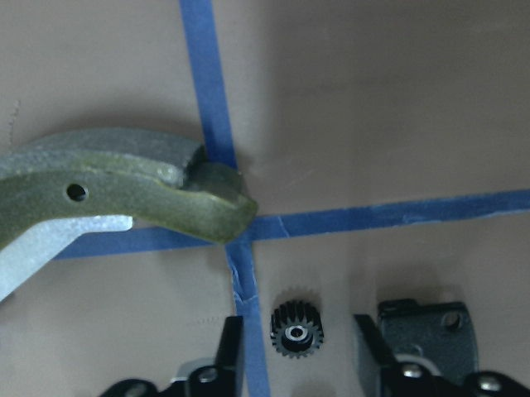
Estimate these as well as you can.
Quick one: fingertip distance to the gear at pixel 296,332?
My estimate: 0.2cm.
